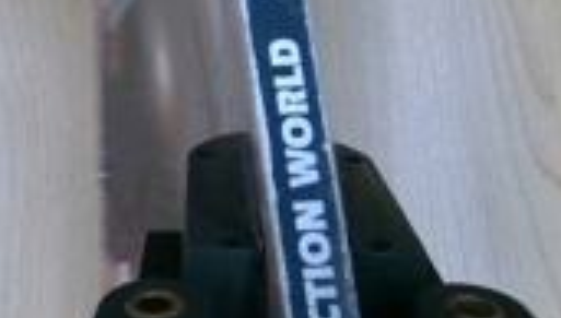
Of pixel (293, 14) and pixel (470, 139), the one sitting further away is pixel (470, 139).
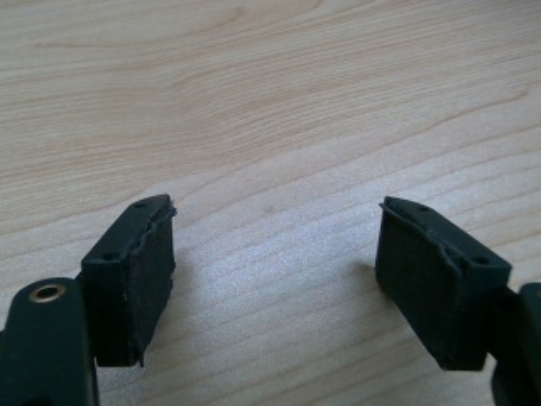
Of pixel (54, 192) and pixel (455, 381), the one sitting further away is pixel (54, 192).
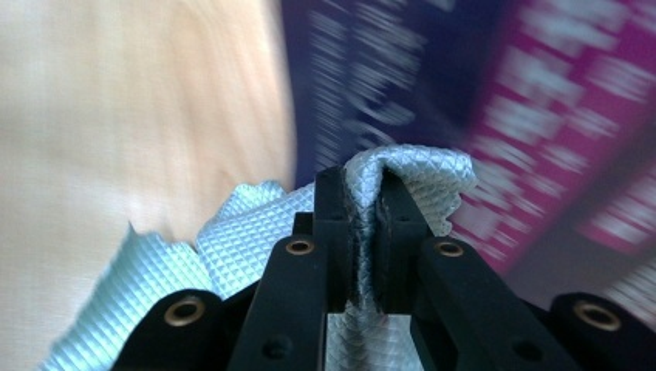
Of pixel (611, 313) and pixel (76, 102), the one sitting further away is pixel (76, 102).
